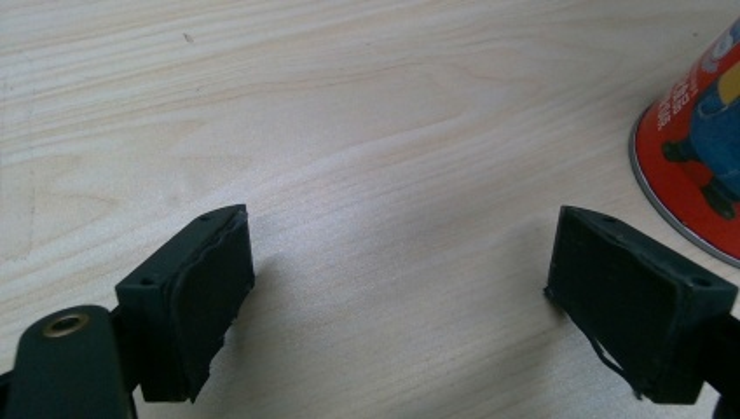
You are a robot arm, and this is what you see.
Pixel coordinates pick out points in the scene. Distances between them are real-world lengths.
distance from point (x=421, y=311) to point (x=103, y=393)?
7 centimetres
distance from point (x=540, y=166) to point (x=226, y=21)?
13 centimetres
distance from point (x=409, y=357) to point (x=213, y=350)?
5 centimetres
